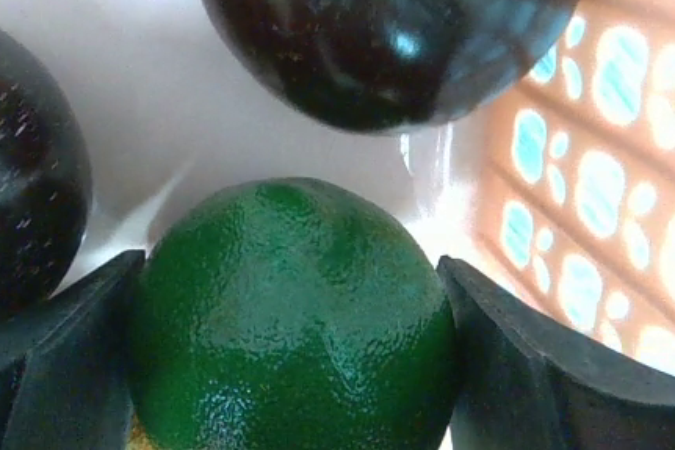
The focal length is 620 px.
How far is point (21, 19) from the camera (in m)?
0.124
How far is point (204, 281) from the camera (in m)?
0.109
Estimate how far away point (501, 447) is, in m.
0.098
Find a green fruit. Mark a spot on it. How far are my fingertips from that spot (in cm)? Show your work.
Where the fingertips would meet: at (287, 269), depth: about 14.9 cm
Green fruit: at (293, 375), depth: about 10.1 cm
Ahead = object depth - fingertip depth = 10.1 - 14.9 = -4.8 cm
Right of the fingertips: about 0.2 cm
Down from the fingertips: about 1.2 cm
Total distance = sqrt(ahead^2 + right^2 + down^2) = sqrt((-4.8)^2 + 0.2^2 + 1.2^2) = 5.0 cm
